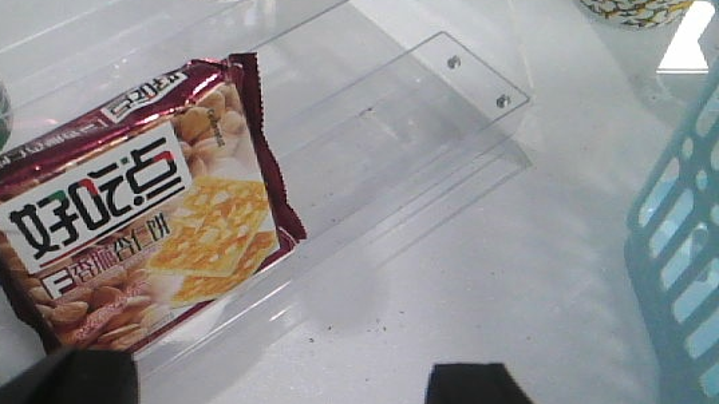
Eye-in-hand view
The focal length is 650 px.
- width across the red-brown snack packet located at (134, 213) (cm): 14
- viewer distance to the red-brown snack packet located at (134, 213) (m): 0.29
